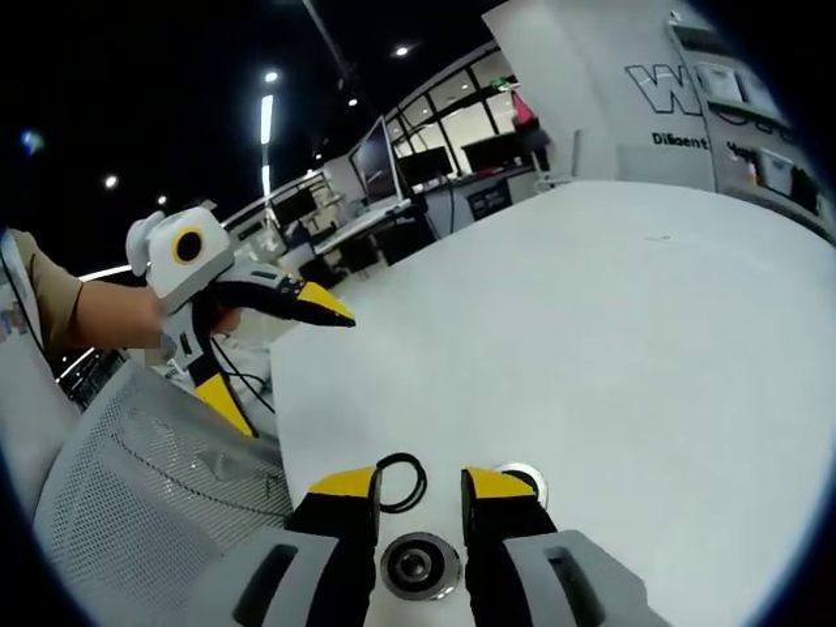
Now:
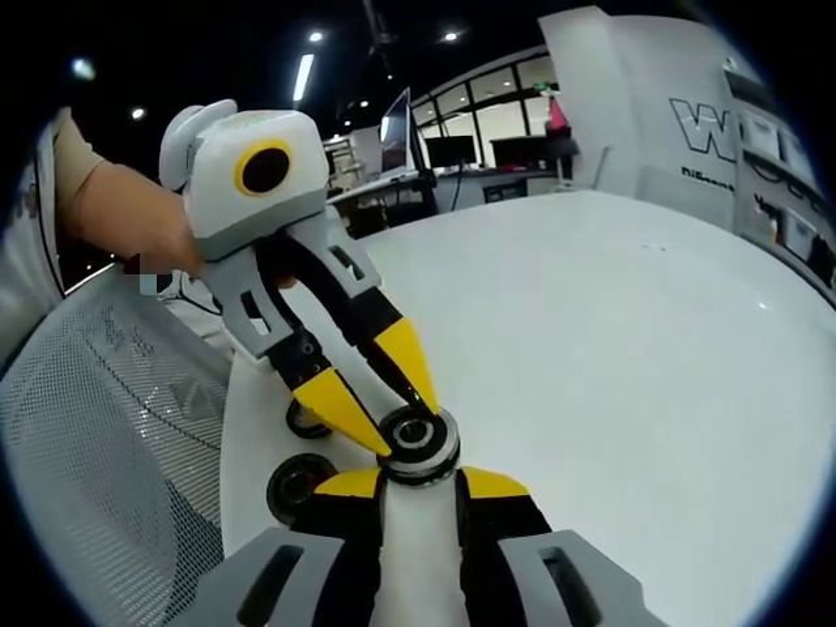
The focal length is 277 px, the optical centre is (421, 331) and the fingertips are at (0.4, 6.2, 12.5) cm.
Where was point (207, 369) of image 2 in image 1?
[237, 445]
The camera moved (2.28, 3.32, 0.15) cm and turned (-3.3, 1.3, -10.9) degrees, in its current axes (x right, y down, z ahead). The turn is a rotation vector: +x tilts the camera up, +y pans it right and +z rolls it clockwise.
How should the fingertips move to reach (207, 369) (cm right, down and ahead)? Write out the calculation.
Match in image 1: (237, 445)
Lens distortion: too large to triangulate
Depth by eye ≈ 23.7 cm
Right of the camera ≈ -23.6 cm
Down from the camera ≈ 4.1 cm
From the fingertips = (right, down, depth) - fingertips = (-23.6, 4.1, 23.7) - (0.4, 6.2, 12.5) = (-24.0, -2.1, 11.2) cm
Between the fingers? no
